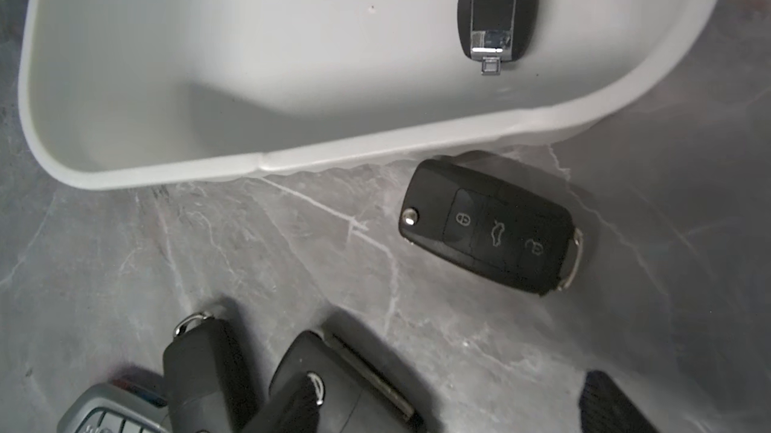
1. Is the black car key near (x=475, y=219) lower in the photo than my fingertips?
no
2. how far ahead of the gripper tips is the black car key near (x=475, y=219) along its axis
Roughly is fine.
roughly 6 cm
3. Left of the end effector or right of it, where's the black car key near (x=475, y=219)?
right
